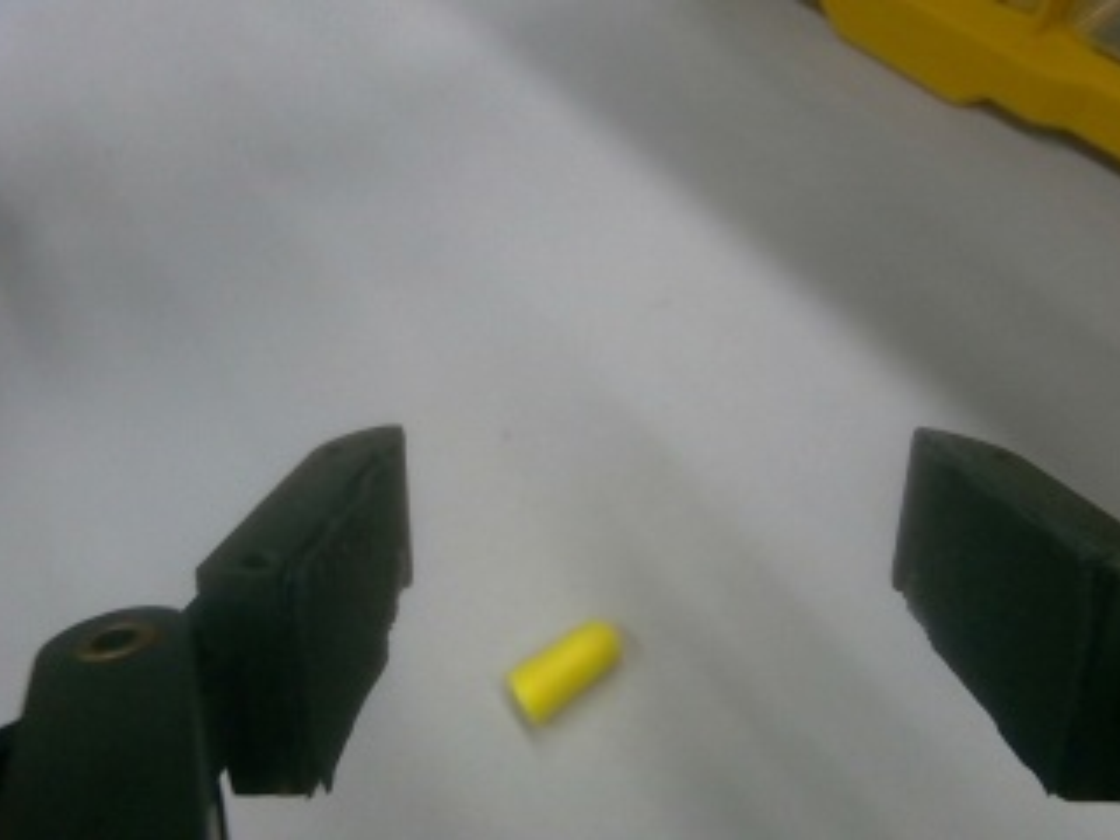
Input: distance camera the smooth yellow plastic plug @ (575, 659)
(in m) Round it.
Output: About 0.15 meters.
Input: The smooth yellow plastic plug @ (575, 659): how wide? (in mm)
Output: About 11 millimeters.
